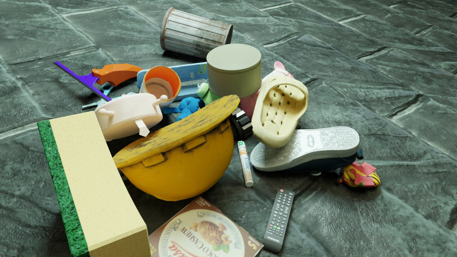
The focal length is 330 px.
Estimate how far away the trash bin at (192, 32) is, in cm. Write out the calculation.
Edge pixels: (162, 22), (230, 43)
Physical span across the view ~ 21.9 cm
Apparent span = sqrt((230 - 162)**2 + (43 - 22)**2) = 71 px
Distance from the camera = focal length * physical span / apparent span = 330 * 21.9 / 71 = 101.8 cm
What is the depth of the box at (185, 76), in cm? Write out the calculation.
Edge pixels: (137, 87), (207, 79)
Physical span across the view ~ 18.4 cm
Apparent span = sqrt((207 - 137)**2 + (87 - 79)**2) = 70 px
Distance from the camera = focal length * physical span / apparent span = 330 * 18.4 / 70 = 86.7 cm
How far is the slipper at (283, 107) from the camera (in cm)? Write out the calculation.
Edge pixels: (293, 78), (263, 143)
Physical span across the view ~ 15.6 cm
Apparent span = sqrt((293 - 263)**2 + (143 - 78)**2) = 72 px
Distance from the camera = focal length * physical span / apparent span = 330 * 15.6 / 72 = 71.5 cm
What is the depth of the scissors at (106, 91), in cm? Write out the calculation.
Edge pixels: (82, 109), (131, 92)
Physical span across the view ~ 12.8 cm
Apparent span = sqrt((131 - 82)**2 + (109 - 92)**2) = 52 px
Distance from the camera = focal length * physical span / apparent span = 330 * 12.8 / 52 = 81.2 cm
